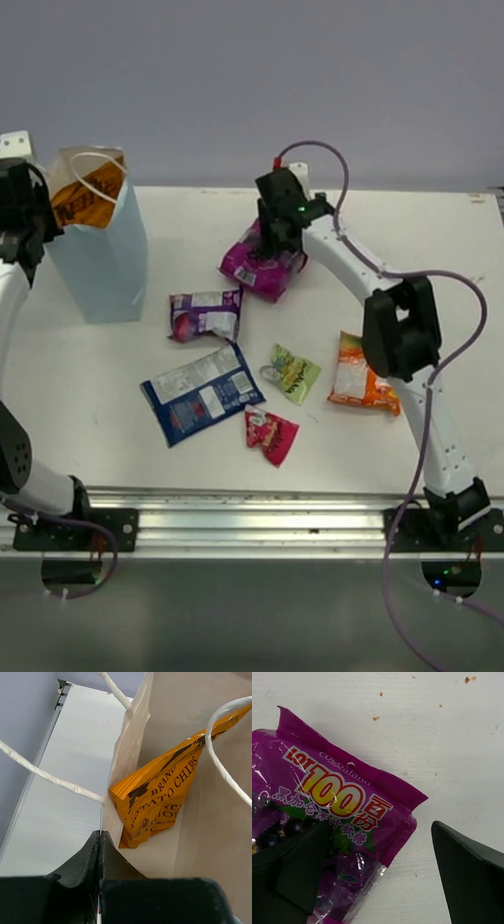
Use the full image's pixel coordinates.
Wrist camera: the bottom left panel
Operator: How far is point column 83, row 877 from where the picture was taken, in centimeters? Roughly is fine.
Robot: 7 centimeters.
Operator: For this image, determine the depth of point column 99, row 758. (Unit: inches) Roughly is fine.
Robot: 17 inches.
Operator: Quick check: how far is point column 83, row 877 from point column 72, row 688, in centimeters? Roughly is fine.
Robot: 50 centimeters.
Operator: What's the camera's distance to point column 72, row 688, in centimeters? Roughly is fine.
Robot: 47 centimeters.
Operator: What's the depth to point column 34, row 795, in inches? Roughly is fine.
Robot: 16 inches.
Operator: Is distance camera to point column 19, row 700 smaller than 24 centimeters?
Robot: No.
